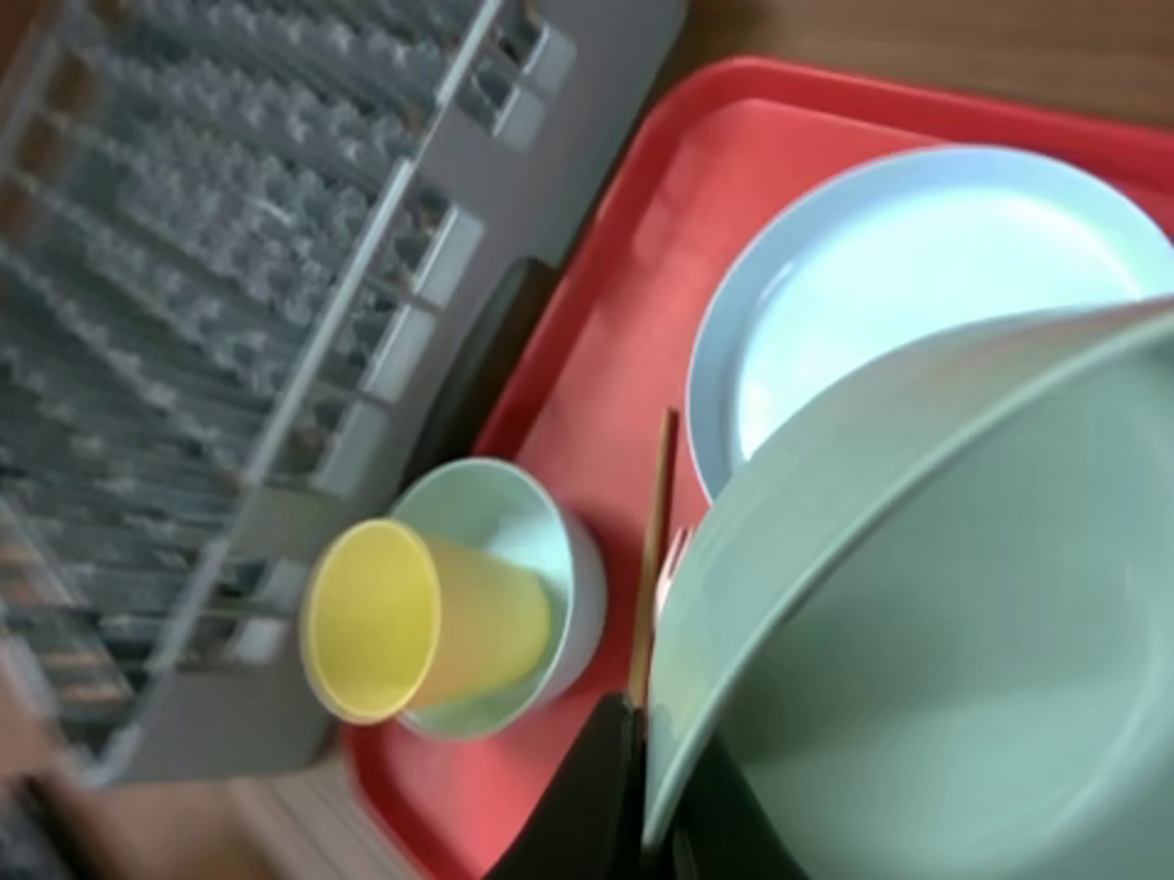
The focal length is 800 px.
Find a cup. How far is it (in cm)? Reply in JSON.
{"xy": [441, 646], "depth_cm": 29.0}
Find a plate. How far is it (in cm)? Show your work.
Position in the image: (952, 235)
Edge pixels: (691, 372), (1114, 190)
Size in pixels = sqrt((1114 - 691)^2 + (372 - 190)^2) = 460 px
Physical size: about 16.8 cm
Distance from the camera = focal length * physical size / size in pixels = 800 * 16.8 / 460 = 29.2 cm
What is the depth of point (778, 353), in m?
0.338
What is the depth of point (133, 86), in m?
0.604
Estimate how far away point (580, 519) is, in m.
0.374
